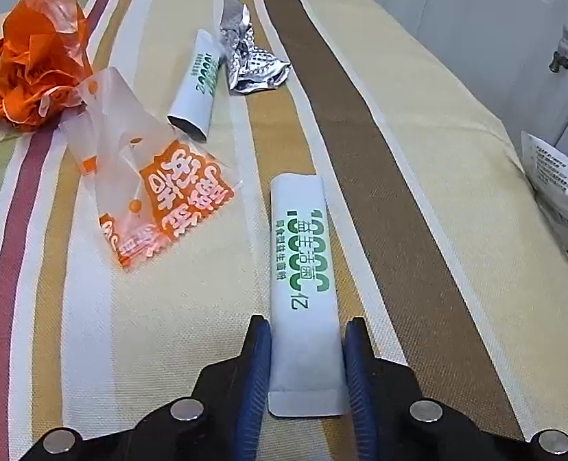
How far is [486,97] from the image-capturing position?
554mm

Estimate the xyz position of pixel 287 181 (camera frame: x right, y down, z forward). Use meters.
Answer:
(0.001, -0.019, 0.160)

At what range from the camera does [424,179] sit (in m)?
0.18

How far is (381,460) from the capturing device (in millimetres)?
68

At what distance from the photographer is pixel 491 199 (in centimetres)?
17.5

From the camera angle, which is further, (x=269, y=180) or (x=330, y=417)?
(x=269, y=180)

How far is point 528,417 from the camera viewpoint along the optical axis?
11.3cm

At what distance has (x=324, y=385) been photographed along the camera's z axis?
11.6cm

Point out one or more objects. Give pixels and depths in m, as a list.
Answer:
- foil wrapper (250, 52): 0.214 m
- crumpled orange bag (34, 59): 0.148 m

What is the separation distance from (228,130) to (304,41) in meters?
0.11

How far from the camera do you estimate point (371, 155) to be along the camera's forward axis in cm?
18.6

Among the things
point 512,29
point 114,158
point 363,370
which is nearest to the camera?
point 363,370

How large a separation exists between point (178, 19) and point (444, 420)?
0.960ft

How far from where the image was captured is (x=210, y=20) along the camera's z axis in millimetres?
270

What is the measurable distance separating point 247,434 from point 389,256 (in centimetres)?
9.2

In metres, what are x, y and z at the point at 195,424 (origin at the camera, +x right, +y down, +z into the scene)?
(-0.017, 0.037, 0.075)

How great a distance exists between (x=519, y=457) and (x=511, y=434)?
57 millimetres

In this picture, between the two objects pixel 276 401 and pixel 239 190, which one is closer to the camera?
pixel 276 401
